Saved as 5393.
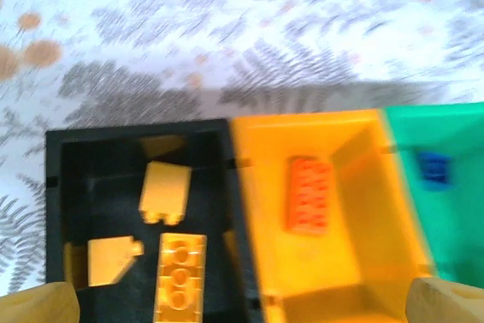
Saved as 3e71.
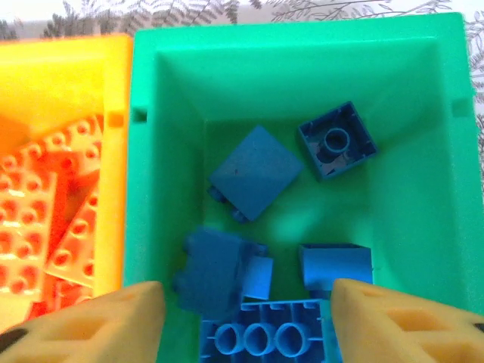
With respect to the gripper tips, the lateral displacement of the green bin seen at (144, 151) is 4 centimeters left.
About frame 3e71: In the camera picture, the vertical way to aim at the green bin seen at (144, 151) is up.
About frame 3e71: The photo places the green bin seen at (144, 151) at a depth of 11 centimeters.
